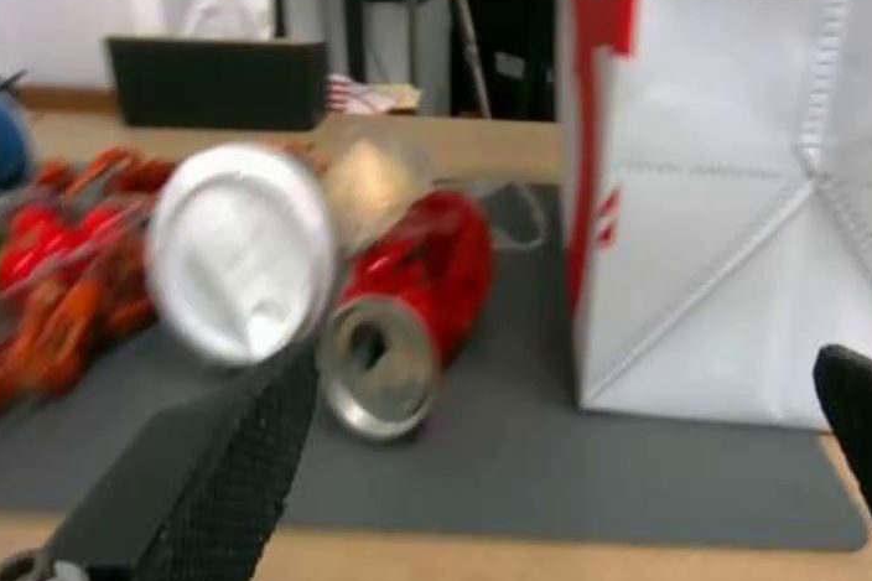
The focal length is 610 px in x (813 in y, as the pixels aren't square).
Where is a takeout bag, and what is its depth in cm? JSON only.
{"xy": [823, 98], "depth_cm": 25.7}
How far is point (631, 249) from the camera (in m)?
0.275
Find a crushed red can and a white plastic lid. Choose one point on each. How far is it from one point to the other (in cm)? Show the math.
Crushed red can: pixel (419, 288), depth ≈ 28.1 cm
White plastic lid: pixel (240, 228), depth ≈ 30.0 cm
Offset in the image plane ≈ 9.5 cm
Depth offset = 30.0 - 28.1 = 1.9 cm
Distance = √(offset in the image plane² + depth offset²) = √(9.5² + 1.9²) = 9.7 cm
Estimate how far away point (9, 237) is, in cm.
37.0
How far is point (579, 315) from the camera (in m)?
0.315
